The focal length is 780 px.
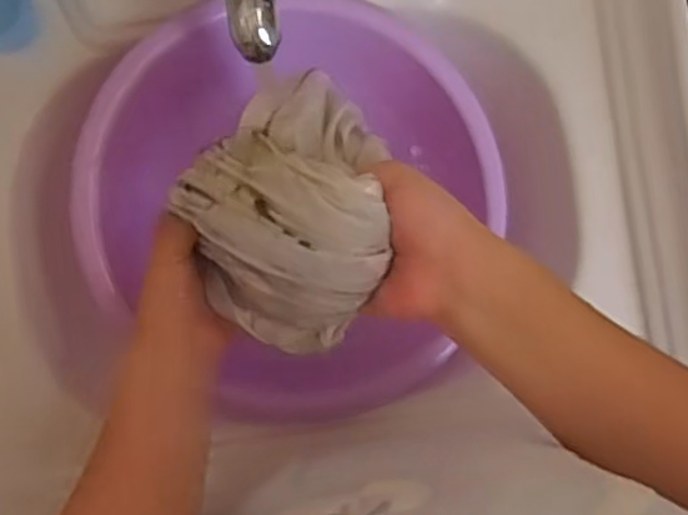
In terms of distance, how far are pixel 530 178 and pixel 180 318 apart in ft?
1.013

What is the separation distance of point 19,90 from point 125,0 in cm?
10.8

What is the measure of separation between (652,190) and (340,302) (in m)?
0.294

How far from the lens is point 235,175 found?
1.370 ft

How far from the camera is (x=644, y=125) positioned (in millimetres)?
574

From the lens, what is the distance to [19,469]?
23.03 inches

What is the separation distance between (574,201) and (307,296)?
28.4 cm

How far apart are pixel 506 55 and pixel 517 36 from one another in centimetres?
1.9

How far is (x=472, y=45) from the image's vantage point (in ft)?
2.028

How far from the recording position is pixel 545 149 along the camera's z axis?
2.005 ft

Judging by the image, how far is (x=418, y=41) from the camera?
23.48 inches

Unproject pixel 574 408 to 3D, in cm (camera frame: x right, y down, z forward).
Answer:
(11.0, 7.2, 36.8)

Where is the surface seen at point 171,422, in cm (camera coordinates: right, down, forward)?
(-9.8, 9.4, 44.4)

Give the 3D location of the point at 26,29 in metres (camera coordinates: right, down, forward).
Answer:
(-0.236, -0.170, 0.585)

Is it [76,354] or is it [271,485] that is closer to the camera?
[271,485]

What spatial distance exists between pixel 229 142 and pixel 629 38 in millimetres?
326

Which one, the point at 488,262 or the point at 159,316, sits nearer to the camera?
the point at 488,262

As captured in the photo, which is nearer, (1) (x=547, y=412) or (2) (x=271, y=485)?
(1) (x=547, y=412)

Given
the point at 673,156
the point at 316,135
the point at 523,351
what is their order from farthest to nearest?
1. the point at 673,156
2. the point at 316,135
3. the point at 523,351

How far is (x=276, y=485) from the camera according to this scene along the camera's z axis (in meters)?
0.451

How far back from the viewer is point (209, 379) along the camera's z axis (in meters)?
0.466

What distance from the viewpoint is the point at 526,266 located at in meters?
0.380

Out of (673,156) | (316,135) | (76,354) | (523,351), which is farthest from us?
(76,354)
